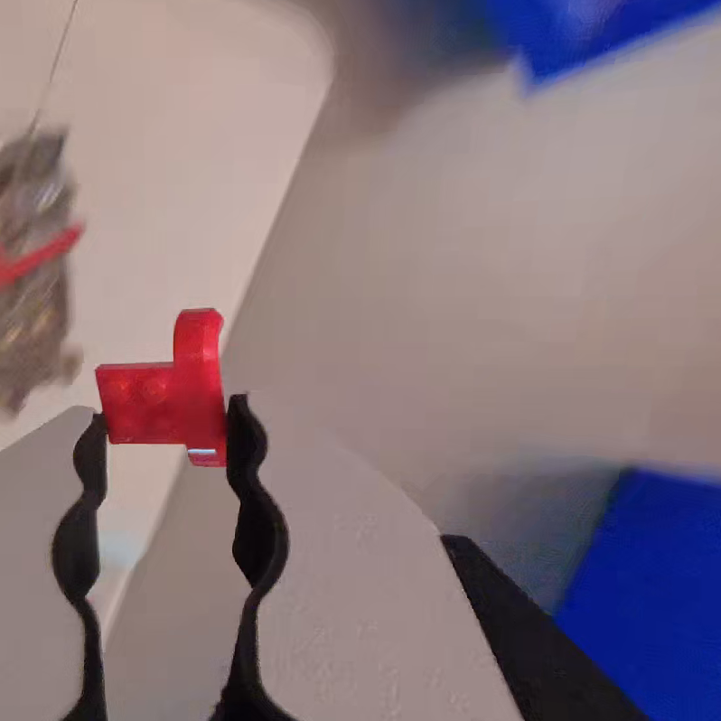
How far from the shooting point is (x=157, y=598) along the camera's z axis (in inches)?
10.03

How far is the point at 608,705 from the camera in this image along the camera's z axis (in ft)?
0.250

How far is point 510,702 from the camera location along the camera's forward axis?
74 millimetres

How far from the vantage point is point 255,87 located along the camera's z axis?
24.9 centimetres

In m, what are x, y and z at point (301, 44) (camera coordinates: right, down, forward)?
(-0.024, -0.099, 0.253)

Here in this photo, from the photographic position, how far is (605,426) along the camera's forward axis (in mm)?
310

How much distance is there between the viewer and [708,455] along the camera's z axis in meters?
0.326

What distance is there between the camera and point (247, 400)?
0.123 meters

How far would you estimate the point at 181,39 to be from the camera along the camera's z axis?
0.787ft

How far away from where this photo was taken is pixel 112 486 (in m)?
0.234
